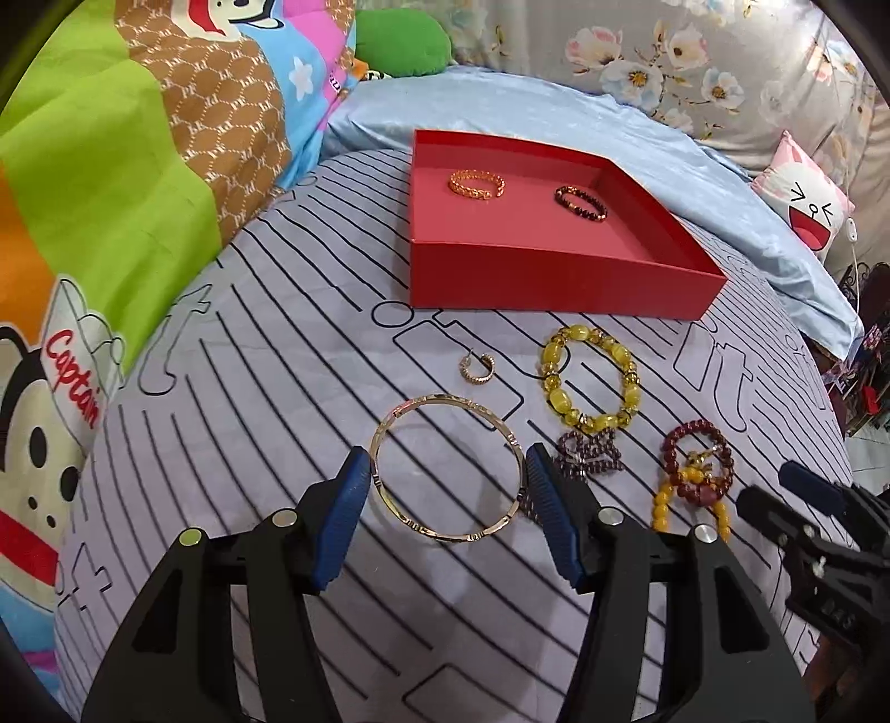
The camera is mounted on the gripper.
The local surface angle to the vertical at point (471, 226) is 89°.
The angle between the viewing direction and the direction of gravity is 36°.
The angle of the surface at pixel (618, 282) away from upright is 1°.
